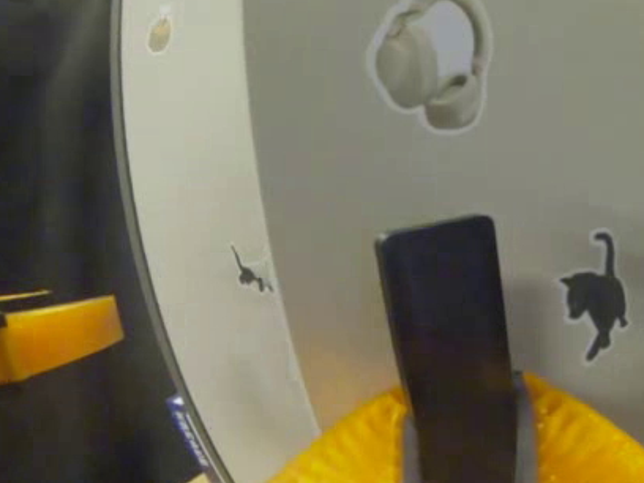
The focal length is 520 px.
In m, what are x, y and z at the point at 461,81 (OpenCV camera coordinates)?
(0.039, -0.052, 0.134)

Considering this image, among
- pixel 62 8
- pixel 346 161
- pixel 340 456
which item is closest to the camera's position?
pixel 340 456

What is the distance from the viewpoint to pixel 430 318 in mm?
115

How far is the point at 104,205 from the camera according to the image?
0.80 metres

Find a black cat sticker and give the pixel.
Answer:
[595,292]

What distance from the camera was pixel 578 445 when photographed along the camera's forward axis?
95 mm

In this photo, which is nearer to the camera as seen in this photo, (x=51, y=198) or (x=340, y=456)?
(x=340, y=456)

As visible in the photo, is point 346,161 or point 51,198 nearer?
point 346,161

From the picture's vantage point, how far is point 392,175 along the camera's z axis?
0.440 ft

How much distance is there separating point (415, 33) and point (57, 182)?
79.0 cm

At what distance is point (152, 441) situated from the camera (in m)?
0.85

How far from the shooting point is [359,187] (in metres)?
0.13

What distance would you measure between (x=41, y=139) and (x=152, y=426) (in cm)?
58.3

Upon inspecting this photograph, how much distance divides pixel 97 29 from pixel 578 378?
0.92 metres

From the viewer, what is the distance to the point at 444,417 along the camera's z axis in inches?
4.66

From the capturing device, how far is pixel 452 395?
4.66 inches

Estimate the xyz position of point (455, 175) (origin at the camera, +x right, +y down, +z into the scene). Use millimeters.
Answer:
(37, -21, 138)

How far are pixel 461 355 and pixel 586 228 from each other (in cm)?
7.1
